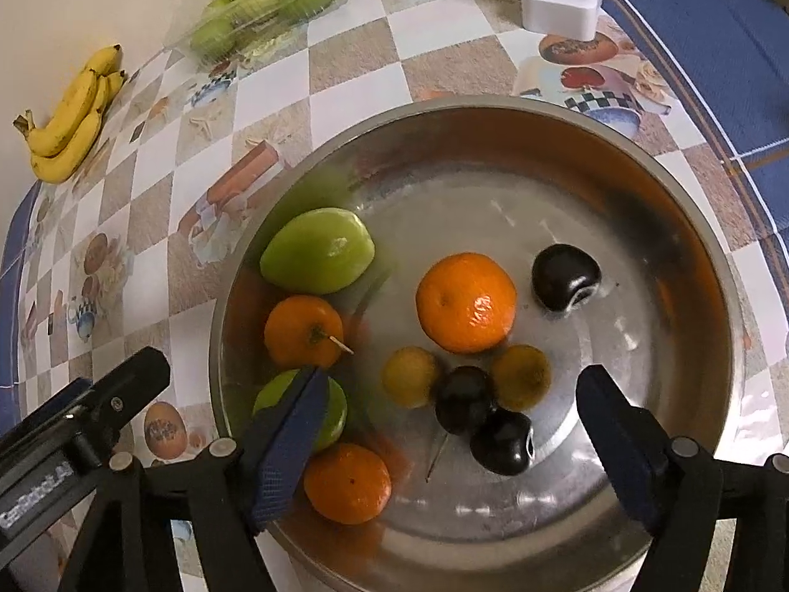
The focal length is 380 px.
Given the location of the dark glossy fruit at [502, 444], the move that brings the white stand at [564, 13] there in camera terms is 0.051 metres left, 0.224 metres down and 0.056 metres back.
To bring the dark round fruit at [564, 272] to the horizontal middle of the image, push it to the left.
The way the dark glossy fruit at [502, 444] must go, vertically in the frame, to land at the dark round fruit at [564, 272] is up.
